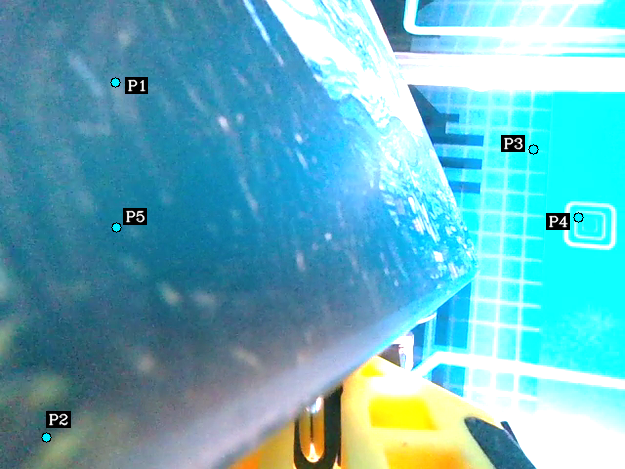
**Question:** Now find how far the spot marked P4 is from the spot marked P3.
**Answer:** 5.3 in

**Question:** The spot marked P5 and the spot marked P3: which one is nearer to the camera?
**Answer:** The spot marked P5

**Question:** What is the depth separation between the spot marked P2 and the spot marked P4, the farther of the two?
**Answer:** 23.4 in

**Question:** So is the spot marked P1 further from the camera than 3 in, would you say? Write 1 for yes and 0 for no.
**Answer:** 0

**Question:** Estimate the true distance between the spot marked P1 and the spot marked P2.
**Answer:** 1.3 in

